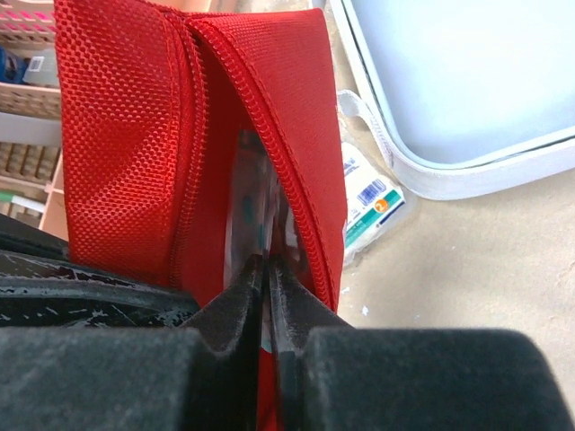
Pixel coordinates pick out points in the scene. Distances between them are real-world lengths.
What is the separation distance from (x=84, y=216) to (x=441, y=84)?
0.295m

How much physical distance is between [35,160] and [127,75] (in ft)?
1.319

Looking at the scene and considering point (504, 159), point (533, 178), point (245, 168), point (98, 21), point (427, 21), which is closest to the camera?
point (98, 21)

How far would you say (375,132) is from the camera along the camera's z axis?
27.7cm

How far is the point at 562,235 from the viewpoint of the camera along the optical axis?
27.9cm

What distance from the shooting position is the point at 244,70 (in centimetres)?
9.1

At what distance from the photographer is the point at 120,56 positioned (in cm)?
7.6

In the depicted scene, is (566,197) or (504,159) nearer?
(504,159)

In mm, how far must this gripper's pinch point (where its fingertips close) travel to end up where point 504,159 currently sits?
156

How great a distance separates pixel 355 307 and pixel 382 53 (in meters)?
0.209

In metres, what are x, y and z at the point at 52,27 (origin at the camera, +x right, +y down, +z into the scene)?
(-0.235, -0.188, 0.379)

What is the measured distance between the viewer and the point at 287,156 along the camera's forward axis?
0.326 ft

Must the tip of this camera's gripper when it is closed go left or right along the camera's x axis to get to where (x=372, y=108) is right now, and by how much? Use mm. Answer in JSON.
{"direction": "right", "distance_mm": 62}

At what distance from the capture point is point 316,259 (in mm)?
107

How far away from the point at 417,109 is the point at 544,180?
104 mm

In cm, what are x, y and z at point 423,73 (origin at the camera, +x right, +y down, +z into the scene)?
(10.8, -11.3, 31.6)

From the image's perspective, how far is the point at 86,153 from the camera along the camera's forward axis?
0.274ft

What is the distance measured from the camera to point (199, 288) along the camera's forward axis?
0.410 feet

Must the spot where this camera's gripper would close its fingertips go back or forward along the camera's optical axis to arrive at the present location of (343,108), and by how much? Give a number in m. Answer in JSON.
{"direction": "forward", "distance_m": 0.147}

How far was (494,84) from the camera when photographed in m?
0.300

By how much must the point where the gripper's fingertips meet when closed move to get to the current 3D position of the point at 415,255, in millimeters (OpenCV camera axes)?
(106, 13, 153)

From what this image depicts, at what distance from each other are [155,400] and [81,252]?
76 millimetres

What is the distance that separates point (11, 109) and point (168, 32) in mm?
381

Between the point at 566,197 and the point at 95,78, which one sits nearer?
the point at 95,78

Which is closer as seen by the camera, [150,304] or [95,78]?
[95,78]

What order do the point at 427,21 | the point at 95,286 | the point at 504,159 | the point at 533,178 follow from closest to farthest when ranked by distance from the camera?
1. the point at 95,286
2. the point at 504,159
3. the point at 533,178
4. the point at 427,21

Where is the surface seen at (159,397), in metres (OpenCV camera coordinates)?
(-0.011, 0.016, 0.033)
